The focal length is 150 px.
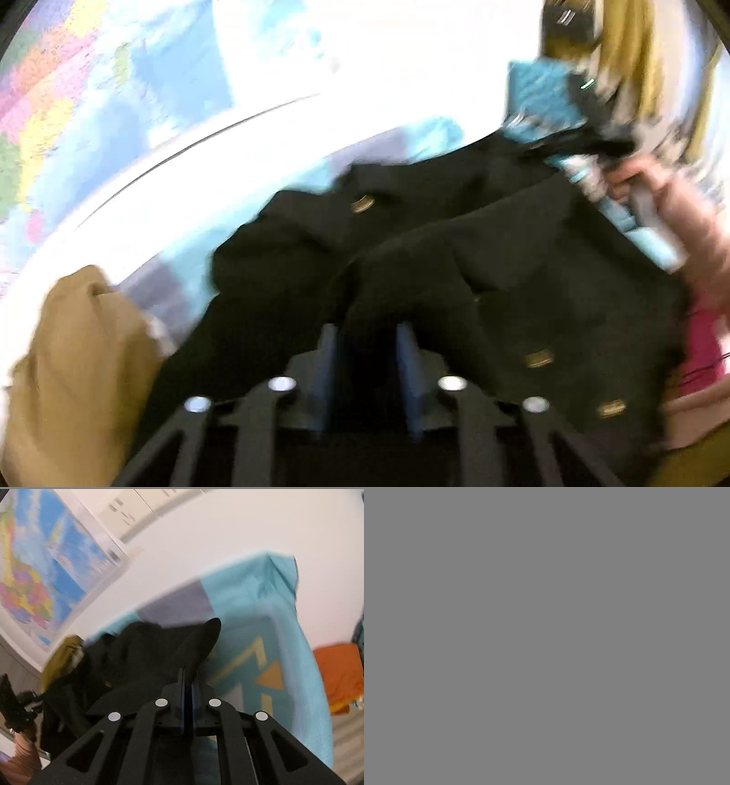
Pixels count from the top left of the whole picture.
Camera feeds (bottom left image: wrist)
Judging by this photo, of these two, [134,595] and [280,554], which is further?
[134,595]

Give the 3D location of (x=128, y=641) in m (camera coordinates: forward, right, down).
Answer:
(0.268, -0.098, 0.009)

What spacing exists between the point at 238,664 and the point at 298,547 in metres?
0.272

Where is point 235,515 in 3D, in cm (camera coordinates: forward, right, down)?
(19.5, 9.2, -21.4)

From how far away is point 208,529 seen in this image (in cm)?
22.6

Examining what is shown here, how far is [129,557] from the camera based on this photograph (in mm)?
282

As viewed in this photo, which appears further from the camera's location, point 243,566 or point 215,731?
point 243,566

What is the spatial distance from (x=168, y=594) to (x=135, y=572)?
3.53 inches

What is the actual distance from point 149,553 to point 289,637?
0.936 feet

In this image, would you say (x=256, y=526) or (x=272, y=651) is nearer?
(x=272, y=651)

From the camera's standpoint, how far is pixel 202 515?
207mm

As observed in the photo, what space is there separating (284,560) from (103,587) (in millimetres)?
389

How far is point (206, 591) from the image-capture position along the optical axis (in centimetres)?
28.4

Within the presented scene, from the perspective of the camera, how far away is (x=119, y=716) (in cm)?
6.3

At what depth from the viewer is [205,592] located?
0.936 feet

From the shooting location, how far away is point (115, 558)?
0.264 metres

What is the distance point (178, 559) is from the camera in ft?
0.920

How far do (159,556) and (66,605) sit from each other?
0.332 metres

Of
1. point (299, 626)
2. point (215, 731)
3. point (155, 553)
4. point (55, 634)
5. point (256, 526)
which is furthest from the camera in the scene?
point (55, 634)

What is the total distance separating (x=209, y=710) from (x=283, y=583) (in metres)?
0.257

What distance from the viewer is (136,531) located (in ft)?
0.785

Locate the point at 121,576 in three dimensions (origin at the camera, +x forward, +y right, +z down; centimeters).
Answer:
(30.7, -13.7, -13.6)

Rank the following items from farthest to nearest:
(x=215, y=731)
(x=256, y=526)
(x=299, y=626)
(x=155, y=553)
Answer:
1. (x=155, y=553)
2. (x=256, y=526)
3. (x=299, y=626)
4. (x=215, y=731)
